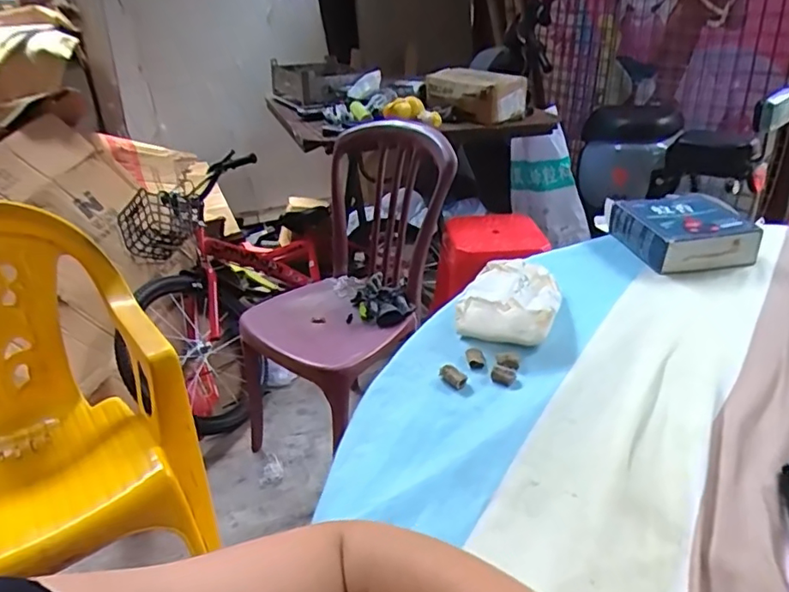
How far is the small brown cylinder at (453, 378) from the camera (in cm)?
55.8
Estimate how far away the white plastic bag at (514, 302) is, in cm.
65.8
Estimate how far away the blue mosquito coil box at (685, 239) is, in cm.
78.4
